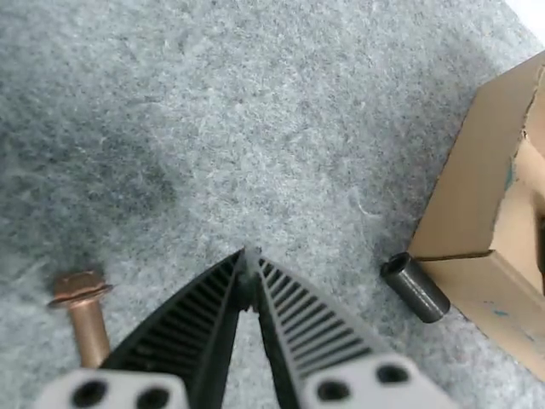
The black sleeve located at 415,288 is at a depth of 18.8cm.
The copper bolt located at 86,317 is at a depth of 12.8cm.
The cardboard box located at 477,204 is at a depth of 18.6cm.
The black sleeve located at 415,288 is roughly 1.7cm across.
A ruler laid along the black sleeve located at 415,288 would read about 3.7cm.
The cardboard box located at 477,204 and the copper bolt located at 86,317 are 17.4cm apart.
